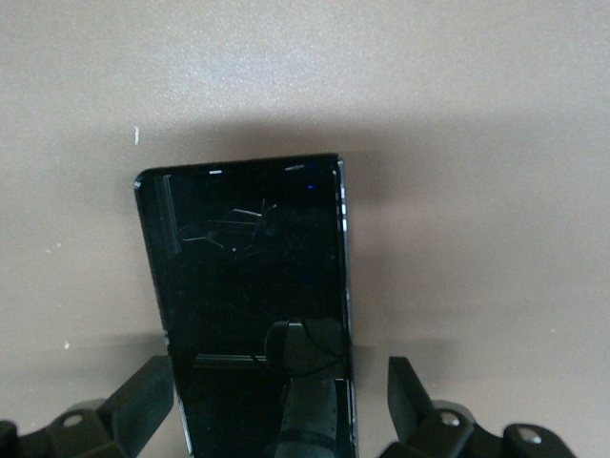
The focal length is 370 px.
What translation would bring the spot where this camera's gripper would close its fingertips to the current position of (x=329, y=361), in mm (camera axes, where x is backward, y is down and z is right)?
(29, -12, 19)

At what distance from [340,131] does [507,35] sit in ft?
0.198

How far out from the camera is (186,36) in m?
0.116

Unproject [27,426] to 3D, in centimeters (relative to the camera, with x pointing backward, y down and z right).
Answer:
(-16.1, 8.6, -12.3)

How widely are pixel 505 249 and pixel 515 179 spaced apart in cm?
2.6

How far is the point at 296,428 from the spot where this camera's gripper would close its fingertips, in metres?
0.028

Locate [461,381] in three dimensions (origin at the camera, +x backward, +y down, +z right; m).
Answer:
(-0.155, 0.064, 0.065)

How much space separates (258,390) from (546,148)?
0.135 m

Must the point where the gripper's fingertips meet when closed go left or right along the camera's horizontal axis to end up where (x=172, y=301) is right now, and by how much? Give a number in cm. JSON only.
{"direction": "left", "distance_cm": 3.6}

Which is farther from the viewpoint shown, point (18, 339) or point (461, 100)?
point (18, 339)

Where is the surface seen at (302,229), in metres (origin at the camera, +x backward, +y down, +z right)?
(-0.121, 0.000, -0.002)

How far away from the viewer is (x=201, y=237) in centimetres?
12.2

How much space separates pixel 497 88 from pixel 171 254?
0.122m

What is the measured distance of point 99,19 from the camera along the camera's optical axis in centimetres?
11.4

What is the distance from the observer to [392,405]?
0.137 meters

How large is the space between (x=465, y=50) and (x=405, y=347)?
11.1cm

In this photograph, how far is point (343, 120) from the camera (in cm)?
12.4

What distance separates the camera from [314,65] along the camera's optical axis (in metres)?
0.119

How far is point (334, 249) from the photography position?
12.3cm

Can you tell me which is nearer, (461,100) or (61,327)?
(461,100)

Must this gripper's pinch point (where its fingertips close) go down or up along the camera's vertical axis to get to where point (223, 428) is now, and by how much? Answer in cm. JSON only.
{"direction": "down", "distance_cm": 1.9}

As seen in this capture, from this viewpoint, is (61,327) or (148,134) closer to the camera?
(148,134)

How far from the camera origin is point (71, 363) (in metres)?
0.151

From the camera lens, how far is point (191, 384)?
140 millimetres
